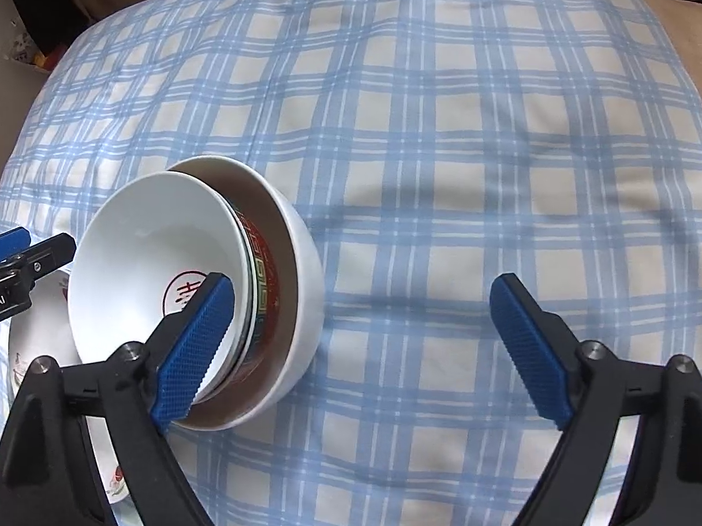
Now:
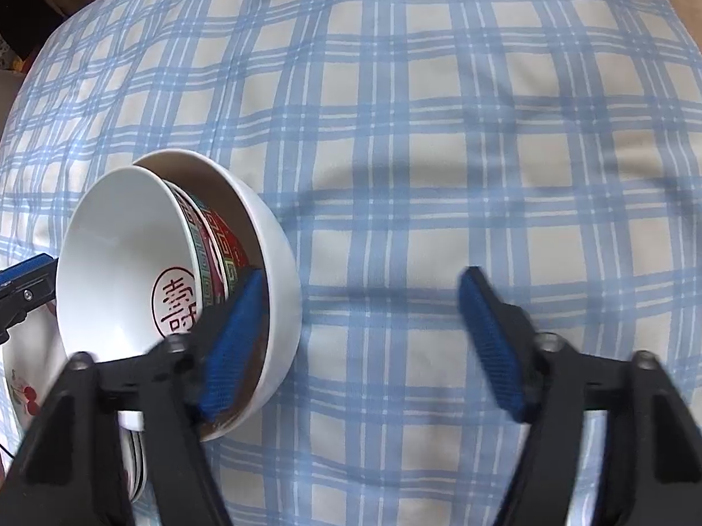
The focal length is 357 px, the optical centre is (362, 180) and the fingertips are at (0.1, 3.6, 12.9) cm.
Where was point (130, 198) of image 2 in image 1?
[169, 201]
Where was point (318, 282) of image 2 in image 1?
[343, 290]
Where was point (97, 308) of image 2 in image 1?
[109, 301]
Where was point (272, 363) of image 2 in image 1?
[293, 362]
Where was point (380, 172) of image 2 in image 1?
[406, 193]
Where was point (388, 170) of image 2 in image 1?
[414, 192]
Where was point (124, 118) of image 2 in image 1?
[160, 124]
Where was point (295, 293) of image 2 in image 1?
[320, 298]
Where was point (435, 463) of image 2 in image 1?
[441, 465]
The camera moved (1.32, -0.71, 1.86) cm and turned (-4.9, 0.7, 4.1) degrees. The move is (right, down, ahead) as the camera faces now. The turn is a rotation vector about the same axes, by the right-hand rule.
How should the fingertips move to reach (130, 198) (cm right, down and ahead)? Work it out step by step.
Same point in image 1: (169, 201)
Lens distortion: too large to triangulate
Estimated depth ≈ 14.0 cm
Right of the camera ≈ -10.7 cm
Down from the camera ≈ 0.8 cm
Offset = (right, down, depth) - fingertips = (-10.7, 0.8, 14.0) - (0.1, 3.6, 12.9) = (-10.8, -2.8, 1.1) cm
Is that point where the fingertips would close? no
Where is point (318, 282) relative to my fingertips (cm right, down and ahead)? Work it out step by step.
Same point in image 1: (343, 290)
Lens distortion: small
With the camera's turn undone = (343, 290) rotated by (4.9, -0.7, -4.1) degrees = (346, 259)
Disparity in x = 346 - 318 = 28 px
Pixels from centre = 346 - 362 = -16 px
Depth = (focal length × move right - pixels from centre × move ahead) / disparity = (357 × 1.32 - (-16) × 1.86) / 28 = (471.24 - (-29.76)) / 28 = 501 / 28 = 17.9 cm
Right of the camera ≈ -2.2 cm
Down from the camera ≈ 5.3 cm
Offset = (right, down, depth) - fingertips = (-2.2, 5.3, 17.9) - (0.1, 3.6, 12.9) = (-2.3, 1.7, 5.0) cm
Is that point where the fingertips would close? no
